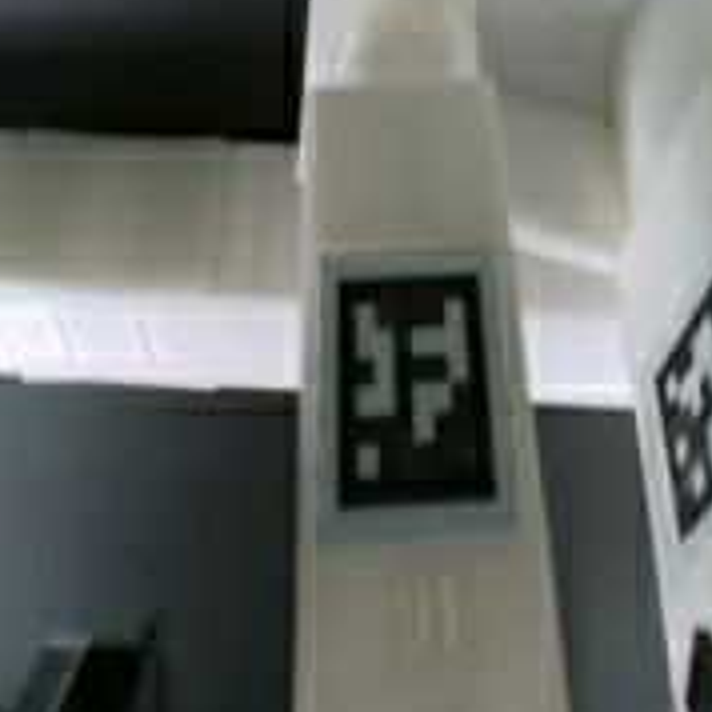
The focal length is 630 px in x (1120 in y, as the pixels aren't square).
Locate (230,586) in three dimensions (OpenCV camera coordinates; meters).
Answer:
(-0.056, 0.057, 0.283)

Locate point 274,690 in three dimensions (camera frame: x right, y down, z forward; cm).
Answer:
(-4.3, 9.9, 33.7)

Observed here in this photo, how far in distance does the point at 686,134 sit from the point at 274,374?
98 millimetres

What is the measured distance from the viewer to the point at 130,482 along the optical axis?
24.9cm

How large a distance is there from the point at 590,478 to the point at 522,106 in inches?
4.50

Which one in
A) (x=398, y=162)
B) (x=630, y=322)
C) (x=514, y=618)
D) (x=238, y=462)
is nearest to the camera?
(x=514, y=618)

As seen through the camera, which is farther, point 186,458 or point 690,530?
point 186,458

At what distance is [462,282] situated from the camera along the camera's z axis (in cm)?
8.8

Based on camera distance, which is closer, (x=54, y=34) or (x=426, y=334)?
(x=426, y=334)

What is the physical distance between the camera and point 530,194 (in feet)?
0.439

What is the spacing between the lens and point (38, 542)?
27.4 cm

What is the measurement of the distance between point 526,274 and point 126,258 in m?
0.095

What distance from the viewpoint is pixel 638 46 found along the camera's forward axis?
13.7 cm

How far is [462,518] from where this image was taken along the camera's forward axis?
0.077 m

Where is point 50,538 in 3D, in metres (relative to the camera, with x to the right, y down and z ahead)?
(-0.128, 0.043, 0.272)

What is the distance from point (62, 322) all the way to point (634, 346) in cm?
13.1

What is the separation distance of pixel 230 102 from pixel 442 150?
83 millimetres

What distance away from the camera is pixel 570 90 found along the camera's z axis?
15.0 cm

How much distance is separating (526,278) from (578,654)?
0.188 meters

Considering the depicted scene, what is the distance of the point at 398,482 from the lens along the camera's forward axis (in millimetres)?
80

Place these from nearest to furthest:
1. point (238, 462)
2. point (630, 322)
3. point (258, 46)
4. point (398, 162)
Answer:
point (398, 162) → point (630, 322) → point (258, 46) → point (238, 462)

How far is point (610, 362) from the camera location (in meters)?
0.151

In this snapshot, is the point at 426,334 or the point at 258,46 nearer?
the point at 426,334
